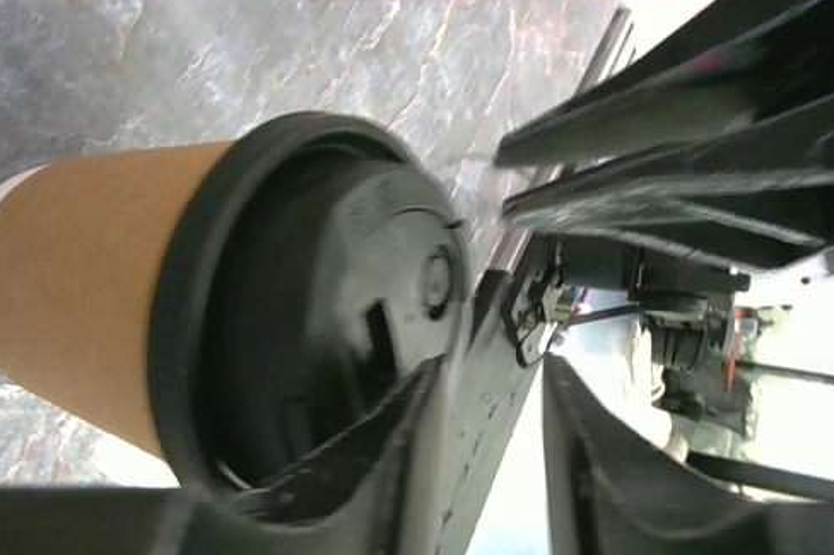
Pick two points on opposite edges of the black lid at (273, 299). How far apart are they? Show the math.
True size ≈ 6.9 cm
Endpoints: (151, 395), (430, 177)
Apparent size = √((430 - 151)² + (395 - 177)²) = 354 px
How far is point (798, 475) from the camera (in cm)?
420.1
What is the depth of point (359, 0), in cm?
28.2
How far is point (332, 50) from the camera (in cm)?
27.1
